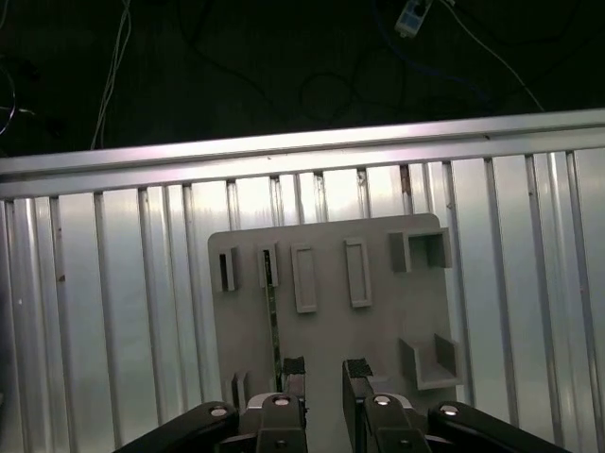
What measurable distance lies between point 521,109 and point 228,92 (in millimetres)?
944

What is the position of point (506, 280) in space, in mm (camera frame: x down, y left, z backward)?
(46, -189, -343)

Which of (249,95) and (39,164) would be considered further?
(249,95)

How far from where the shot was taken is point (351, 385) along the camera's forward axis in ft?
0.437

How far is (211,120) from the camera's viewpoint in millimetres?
1162

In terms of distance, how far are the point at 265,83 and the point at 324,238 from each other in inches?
38.27

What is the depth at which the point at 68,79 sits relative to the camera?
1161 millimetres

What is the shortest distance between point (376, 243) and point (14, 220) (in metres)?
0.327

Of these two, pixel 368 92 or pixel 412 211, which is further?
pixel 368 92

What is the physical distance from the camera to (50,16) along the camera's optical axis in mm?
1168

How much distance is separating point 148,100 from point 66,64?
0.938 feet

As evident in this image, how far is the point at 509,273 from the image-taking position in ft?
1.130

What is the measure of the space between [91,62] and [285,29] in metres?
0.620

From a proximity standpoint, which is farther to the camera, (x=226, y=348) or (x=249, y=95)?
(x=249, y=95)

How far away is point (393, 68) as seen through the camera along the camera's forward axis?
1184 mm

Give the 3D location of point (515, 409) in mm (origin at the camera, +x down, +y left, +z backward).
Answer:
(164, -197, -341)

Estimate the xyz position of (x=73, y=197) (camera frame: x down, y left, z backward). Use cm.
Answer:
(-3.0, 20.7, -33.5)

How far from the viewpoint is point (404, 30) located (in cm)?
117.8

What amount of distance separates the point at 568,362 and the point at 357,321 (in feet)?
0.665

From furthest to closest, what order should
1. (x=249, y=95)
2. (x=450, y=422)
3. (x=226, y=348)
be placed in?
(x=249, y=95), (x=226, y=348), (x=450, y=422)

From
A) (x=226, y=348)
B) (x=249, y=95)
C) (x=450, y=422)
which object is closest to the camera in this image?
(x=450, y=422)

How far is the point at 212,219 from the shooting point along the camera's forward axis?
33.9 centimetres

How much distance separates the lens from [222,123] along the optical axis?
1163 mm
